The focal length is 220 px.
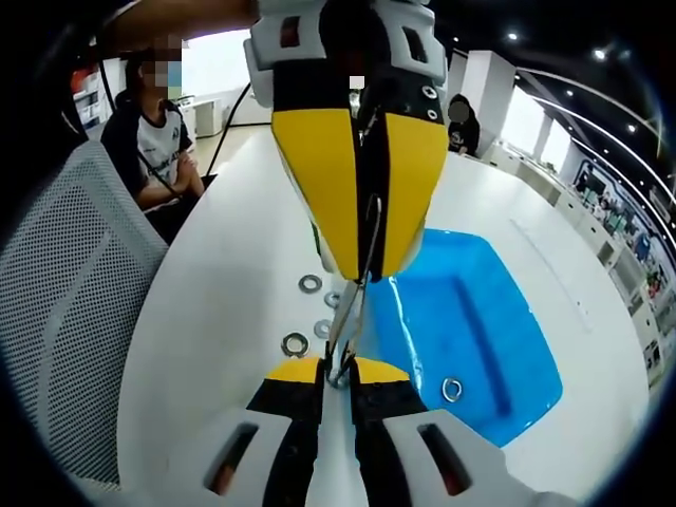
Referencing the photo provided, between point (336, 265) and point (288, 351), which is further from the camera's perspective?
point (288, 351)

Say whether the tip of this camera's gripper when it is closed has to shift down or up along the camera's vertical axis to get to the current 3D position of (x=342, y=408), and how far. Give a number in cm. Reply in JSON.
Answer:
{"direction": "down", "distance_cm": 3.2}

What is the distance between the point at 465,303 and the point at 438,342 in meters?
0.057

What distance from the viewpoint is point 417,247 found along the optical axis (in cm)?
6.5

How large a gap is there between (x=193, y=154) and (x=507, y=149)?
4.650m

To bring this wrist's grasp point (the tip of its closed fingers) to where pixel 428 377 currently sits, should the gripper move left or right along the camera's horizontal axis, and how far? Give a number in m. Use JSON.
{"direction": "right", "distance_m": 0.058}

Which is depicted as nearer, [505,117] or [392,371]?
[392,371]

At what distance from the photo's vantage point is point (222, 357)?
12.7 cm

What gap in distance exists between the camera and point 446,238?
182mm

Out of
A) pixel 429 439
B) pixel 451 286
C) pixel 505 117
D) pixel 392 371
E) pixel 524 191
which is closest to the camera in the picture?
pixel 429 439

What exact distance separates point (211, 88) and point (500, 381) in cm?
507.1

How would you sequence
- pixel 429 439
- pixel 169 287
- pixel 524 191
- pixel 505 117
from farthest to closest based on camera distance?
pixel 505 117 → pixel 524 191 → pixel 169 287 → pixel 429 439

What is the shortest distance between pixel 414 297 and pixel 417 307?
0.011m

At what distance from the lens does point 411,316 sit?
0.174 meters

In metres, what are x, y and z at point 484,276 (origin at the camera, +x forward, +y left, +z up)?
(0.179, -0.134, -0.017)

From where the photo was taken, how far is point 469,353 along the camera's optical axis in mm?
151

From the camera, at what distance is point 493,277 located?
16.8 centimetres

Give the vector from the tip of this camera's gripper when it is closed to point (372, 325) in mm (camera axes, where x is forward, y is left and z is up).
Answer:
(40, -20, 10)

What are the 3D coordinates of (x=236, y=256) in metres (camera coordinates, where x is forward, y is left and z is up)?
(0.198, 0.101, 0.002)

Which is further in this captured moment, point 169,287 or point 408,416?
point 169,287

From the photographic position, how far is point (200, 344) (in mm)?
129

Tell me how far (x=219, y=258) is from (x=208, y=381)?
0.386 feet

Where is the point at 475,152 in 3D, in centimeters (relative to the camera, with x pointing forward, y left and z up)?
(183.1, -139.1, 109.2)

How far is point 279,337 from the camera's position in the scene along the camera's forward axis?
148mm

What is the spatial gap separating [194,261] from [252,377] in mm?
128

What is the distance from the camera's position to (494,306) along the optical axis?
0.161 m

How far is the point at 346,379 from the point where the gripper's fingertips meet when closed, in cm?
1.9
